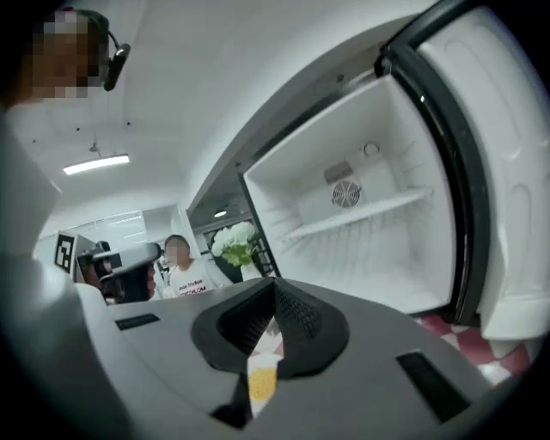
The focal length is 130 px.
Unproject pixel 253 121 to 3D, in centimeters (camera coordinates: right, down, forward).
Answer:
(-25.6, -105.9, 125.5)

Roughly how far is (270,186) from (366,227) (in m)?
0.336

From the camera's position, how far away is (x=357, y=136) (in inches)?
11.12

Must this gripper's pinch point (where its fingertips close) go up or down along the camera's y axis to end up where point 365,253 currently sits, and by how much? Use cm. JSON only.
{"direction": "down", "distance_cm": 7.6}

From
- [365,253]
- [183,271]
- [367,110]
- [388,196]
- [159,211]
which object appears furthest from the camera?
[159,211]

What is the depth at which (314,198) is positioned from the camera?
1.456 feet

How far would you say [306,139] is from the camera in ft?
0.820

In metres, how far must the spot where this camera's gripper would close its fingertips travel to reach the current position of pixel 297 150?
0.281

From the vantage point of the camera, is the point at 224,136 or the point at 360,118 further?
the point at 224,136

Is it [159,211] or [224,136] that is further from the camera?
[159,211]

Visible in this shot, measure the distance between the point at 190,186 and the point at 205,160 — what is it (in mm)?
970

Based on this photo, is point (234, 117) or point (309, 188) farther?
point (234, 117)

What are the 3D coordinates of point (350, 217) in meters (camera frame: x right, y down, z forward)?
(0.153, 0.003, 0.248)

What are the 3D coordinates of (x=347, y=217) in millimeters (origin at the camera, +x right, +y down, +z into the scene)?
(152, 3, 256)

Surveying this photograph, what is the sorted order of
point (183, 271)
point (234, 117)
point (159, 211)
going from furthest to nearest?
point (159, 211), point (234, 117), point (183, 271)

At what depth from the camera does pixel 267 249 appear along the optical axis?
0.334 meters

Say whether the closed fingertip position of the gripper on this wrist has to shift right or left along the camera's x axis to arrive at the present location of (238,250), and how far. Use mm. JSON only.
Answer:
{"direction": "left", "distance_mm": 108}

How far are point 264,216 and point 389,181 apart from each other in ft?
1.220

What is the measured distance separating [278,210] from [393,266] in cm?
39.0

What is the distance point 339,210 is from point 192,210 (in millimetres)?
3714

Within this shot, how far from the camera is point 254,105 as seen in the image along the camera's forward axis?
1124mm

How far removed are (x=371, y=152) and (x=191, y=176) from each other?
3.025m

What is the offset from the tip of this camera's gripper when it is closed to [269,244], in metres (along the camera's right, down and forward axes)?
(-0.010, 0.019, 0.222)

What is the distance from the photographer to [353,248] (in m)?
0.407

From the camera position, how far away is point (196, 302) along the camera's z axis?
6.1 cm

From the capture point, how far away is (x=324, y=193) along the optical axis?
42.1cm

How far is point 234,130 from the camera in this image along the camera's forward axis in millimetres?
1384
